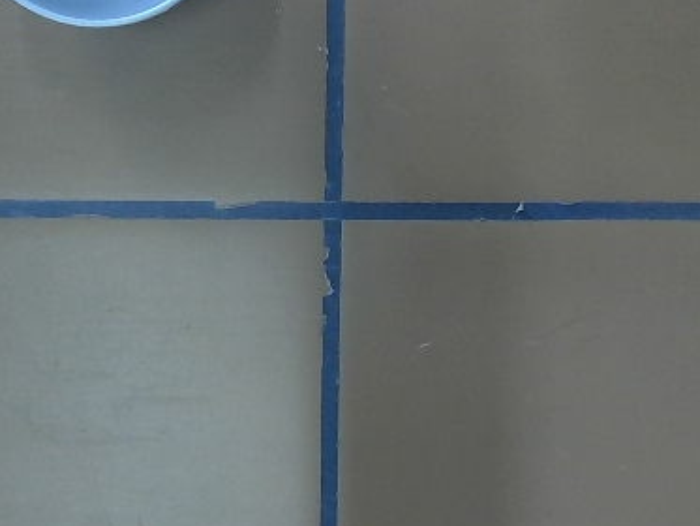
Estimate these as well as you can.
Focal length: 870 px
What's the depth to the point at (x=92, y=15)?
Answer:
It's roughly 42.0 cm from the lens.
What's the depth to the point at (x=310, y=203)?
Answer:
It's roughly 47.6 cm from the lens.
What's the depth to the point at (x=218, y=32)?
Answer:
It's roughly 46.5 cm from the lens.
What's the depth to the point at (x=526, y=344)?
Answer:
It's roughly 48.9 cm from the lens.
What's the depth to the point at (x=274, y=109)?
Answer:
It's roughly 47.0 cm from the lens.
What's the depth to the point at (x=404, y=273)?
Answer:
It's roughly 48.2 cm from the lens.
